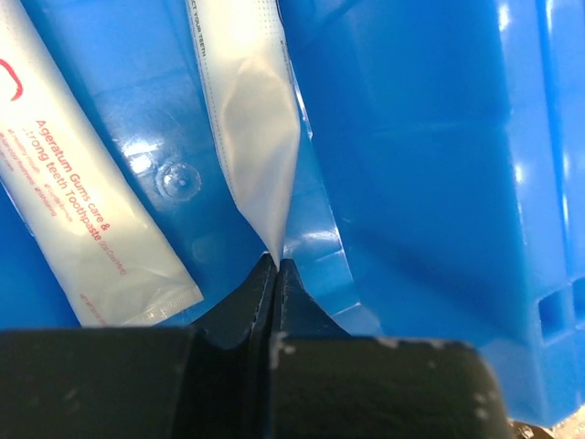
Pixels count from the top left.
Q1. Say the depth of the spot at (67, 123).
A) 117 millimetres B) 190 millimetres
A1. A) 117 millimetres

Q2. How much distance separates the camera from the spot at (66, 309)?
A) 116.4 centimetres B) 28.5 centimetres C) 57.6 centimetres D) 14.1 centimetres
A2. D) 14.1 centimetres

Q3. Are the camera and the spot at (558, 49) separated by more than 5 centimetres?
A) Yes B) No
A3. A) Yes

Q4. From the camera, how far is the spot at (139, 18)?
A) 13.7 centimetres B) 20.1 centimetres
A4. A) 13.7 centimetres

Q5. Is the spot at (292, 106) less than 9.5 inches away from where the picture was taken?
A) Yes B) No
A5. A) Yes

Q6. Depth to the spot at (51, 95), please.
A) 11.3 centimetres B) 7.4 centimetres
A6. A) 11.3 centimetres

